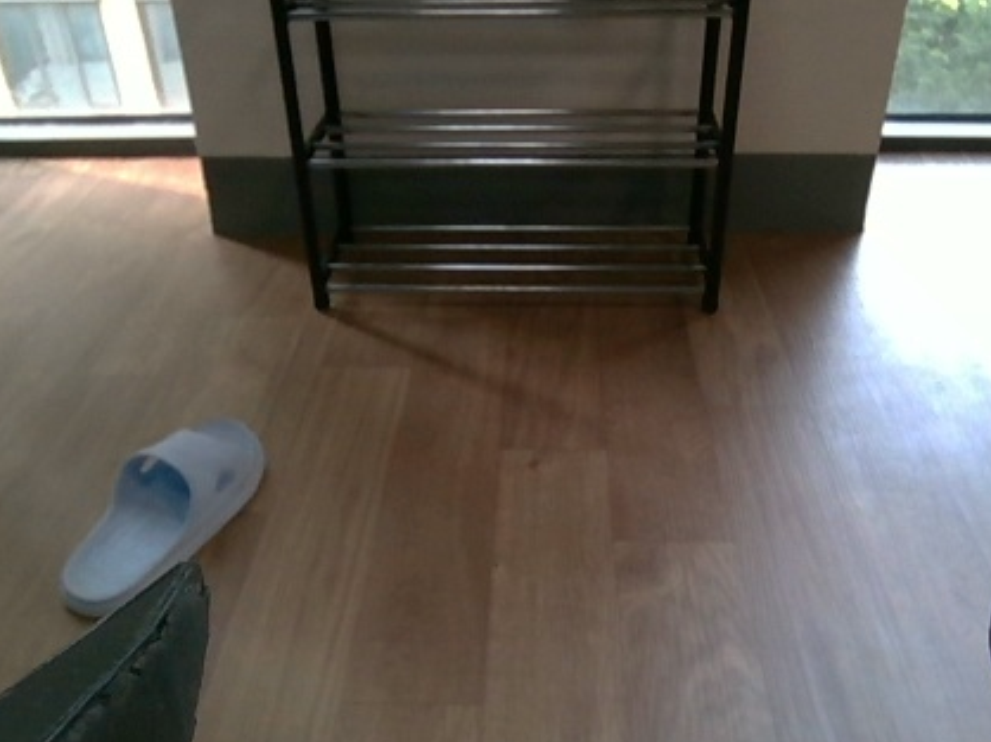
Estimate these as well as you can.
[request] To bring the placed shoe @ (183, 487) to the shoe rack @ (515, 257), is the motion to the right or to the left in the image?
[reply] right
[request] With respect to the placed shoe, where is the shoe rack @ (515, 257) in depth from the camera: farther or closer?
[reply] farther
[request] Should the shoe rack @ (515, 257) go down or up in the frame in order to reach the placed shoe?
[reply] down
